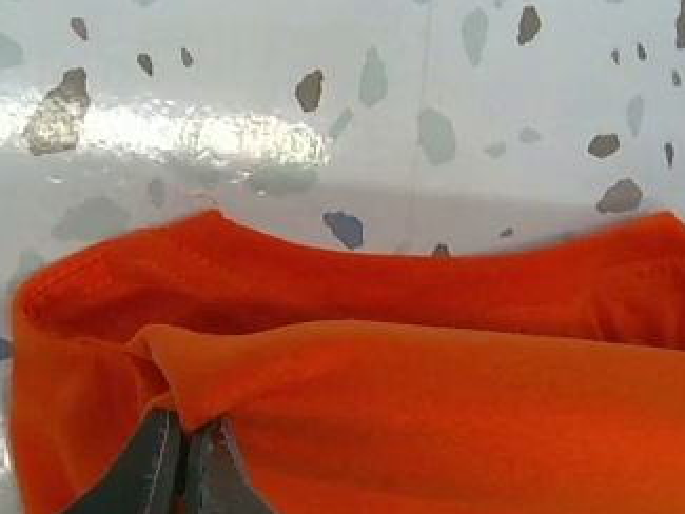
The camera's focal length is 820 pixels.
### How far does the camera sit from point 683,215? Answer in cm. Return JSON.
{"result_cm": 32.3}

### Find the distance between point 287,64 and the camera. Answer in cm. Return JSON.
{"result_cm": 23.9}

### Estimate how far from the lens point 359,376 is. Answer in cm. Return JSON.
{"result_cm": 15.7}

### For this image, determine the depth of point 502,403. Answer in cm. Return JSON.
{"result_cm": 16.7}

